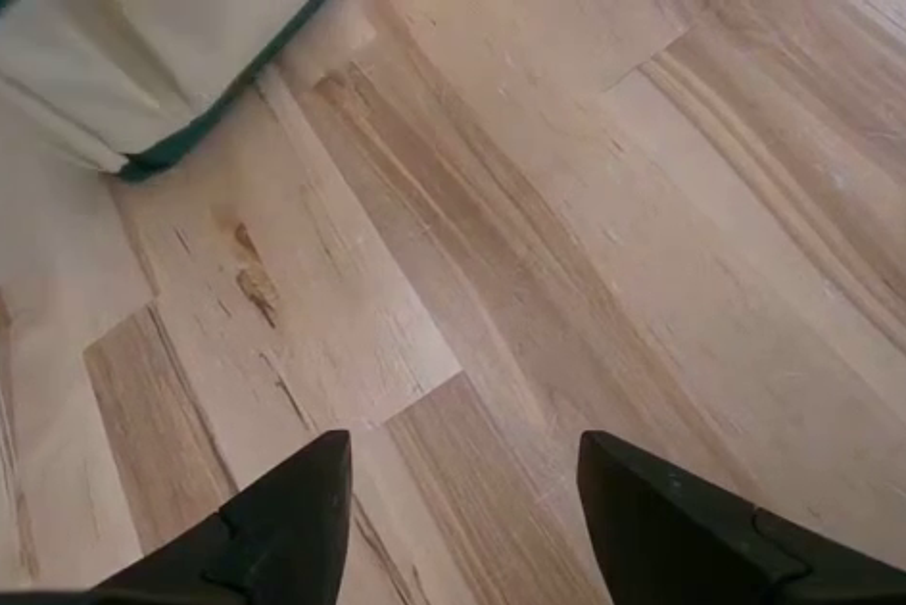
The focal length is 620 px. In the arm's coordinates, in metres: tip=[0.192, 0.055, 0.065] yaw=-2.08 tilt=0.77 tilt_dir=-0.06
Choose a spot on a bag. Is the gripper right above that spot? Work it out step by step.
Bag: at (118, 75)
Spot straight below the gripper: (561, 490)
Error right in the picture ≈ -0.143 m
Error up in the picture ≈ 0.151 m
Picture right, in the arm's axes = (cos(yaw), sin(yaw)) = (cos(-2.08), sin(-2.08)) = (-0.487, -0.873)
Picture up, in the arm's axes = (-sin(yaw), cos(yaw)) = (0.873, -0.487)
Move = error right · picture right + error up · picture up = -0.143 · (-0.487, -0.873) + 0.151 · (0.873, -0.487) = (0.201, 0.051) m
Goal = tip + move = (0.192, 0.055) + (0.201, 0.051) = (0.393, 0.106) m
Length of the move = √(0.201² + 0.051²) = 0.207 m
Lined up (within 0.02 m)? 0.207 ≥ 0.02, so no
